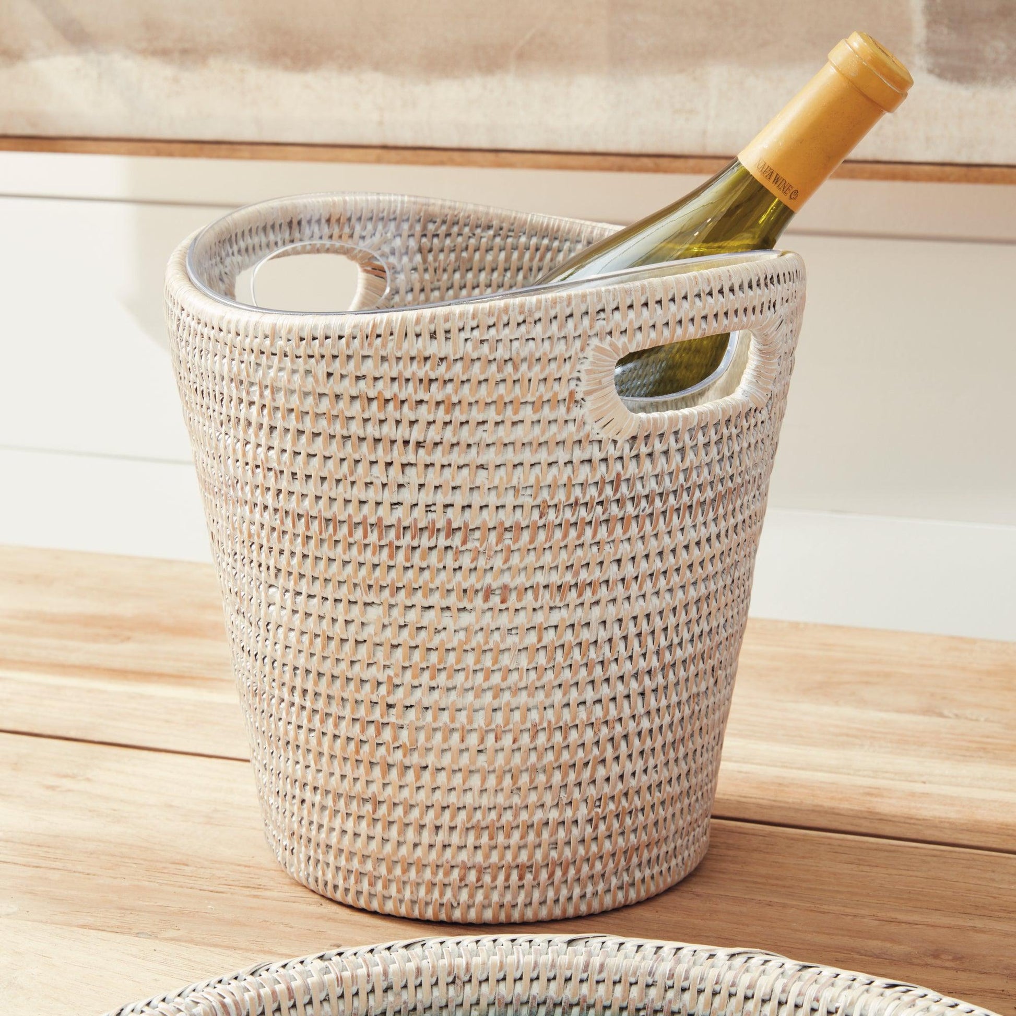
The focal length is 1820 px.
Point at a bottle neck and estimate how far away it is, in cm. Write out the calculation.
Position in the image: (810, 136)
Edges: (763, 186), (858, 87)
Size in the image = √((858 - 763)² + (186 - 87)²) = 137 px
True size ≈ 5.0 cm
Distance = focal length · true size / size in the image = 1820 · 5.0 / 137 = 66.4 cm
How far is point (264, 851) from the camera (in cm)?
73.5
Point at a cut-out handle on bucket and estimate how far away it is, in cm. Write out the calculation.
Position in the image: (678, 328)
Edges: (587, 412), (772, 255)
Size in the image = √((772 - 587)² + (412 - 255)²) = 243 px
True size ≈ 8.2 cm
Distance = focal length · true size / size in the image = 1820 · 8.2 / 243 = 61.4 cm
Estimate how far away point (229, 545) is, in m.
0.669
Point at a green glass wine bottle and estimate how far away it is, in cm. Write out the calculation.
Position in the image: (750, 199)
Edges: (616, 379), (884, 50)
Size in the image = √((884 - 616)² + (379 - 50)²) = 424 px
True size ≈ 16.9 cm
Distance = focal length · true size / size in the image = 1820 · 16.9 / 424 = 72.5 cm
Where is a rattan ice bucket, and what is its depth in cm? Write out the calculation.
Position in the image: (476, 551)
Edges: (421, 200), (538, 917)
Size in the image = √((538 - 421)² + (917 - 200)²) = 726 px
True size ≈ 25.8 cm
Distance = focal length · true size / size in the image = 1820 · 25.8 / 726 = 64.7 cm
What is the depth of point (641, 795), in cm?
67.6
